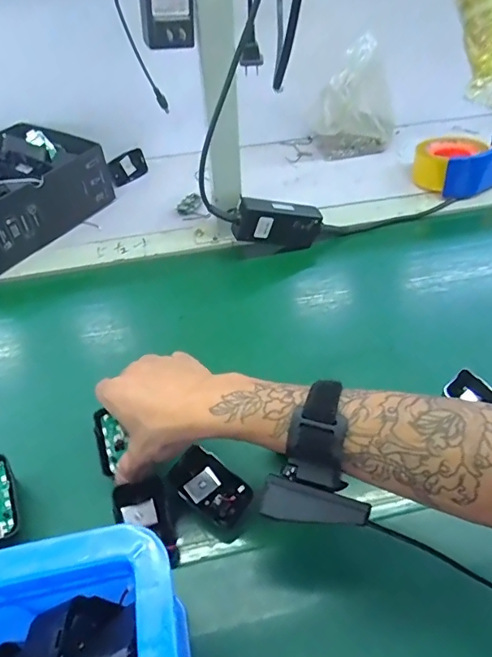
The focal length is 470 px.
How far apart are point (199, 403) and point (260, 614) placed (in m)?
0.178

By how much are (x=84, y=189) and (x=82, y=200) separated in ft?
0.053

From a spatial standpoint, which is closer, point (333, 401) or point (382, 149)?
point (333, 401)

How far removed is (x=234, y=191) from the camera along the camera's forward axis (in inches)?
23.57

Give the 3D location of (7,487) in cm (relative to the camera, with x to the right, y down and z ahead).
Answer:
(-20.6, 13.7, 40.4)

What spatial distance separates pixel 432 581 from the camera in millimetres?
356

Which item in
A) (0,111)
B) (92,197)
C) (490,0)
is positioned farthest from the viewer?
(0,111)

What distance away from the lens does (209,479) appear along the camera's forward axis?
1.350ft

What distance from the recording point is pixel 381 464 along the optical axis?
28.3 centimetres

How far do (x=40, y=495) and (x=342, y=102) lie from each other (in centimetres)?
84.2

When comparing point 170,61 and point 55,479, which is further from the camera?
point 55,479

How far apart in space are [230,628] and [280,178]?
0.659 metres

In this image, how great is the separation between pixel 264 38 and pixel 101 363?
658 mm

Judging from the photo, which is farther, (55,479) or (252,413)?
(55,479)

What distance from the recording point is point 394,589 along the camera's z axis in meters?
0.363

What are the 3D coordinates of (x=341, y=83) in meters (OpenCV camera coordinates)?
(0.146, -0.375, 0.714)

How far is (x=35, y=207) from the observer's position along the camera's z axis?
24.78 inches

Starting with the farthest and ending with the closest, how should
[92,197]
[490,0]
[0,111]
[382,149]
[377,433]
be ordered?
[0,111] → [382,149] → [92,197] → [377,433] → [490,0]

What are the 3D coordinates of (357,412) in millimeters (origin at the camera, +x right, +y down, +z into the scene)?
(70, 52, 291)

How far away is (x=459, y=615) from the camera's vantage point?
0.346 metres

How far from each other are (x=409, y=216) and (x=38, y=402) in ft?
2.376

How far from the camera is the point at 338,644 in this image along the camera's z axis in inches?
14.06

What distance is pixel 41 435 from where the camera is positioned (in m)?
0.871
